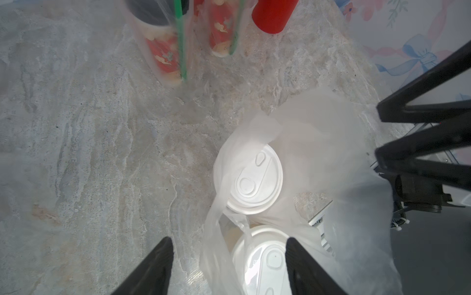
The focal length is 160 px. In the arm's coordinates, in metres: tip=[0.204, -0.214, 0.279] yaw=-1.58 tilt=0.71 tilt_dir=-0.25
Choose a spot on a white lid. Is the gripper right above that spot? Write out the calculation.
White lid: pixel (255, 188)
Where the gripper would land: (206, 204)
Gap right in the image ≈ 0.046 m
Gap up in the image ≈ 0.028 m
Image right, in the arm's axes = (cos(yaw), sin(yaw)) = (cos(-1.58), sin(-1.58)) = (-0.009, -1.000)
Image up, in the arm's axes = (-sin(yaw), cos(yaw)) = (1.000, -0.009)
Move = gap right · image right + gap up · image up = 0.046 · (-0.009, -1.000) + 0.028 · (1.000, -0.009) = (0.028, -0.046) m
Target = tip + move = (0.204, -0.214) + (0.028, -0.046) = (0.232, -0.260) m
Distance to move = √(0.028² + (-0.046)²) = 0.054 m
Lined up (within 0.02 m)? 0.054 ≥ 0.02, so no
